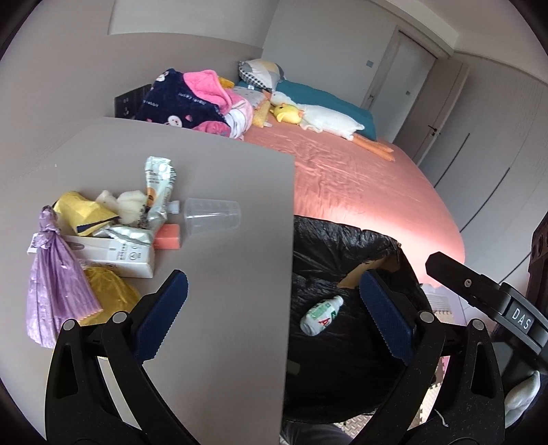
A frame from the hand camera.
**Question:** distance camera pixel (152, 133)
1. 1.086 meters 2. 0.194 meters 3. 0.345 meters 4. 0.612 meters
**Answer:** 3

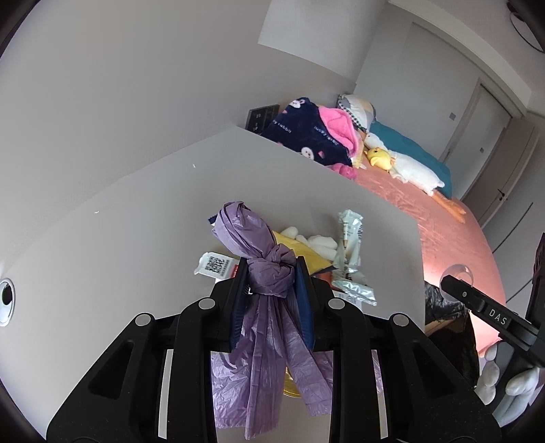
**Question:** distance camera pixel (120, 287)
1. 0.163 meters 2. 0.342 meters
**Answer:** 1

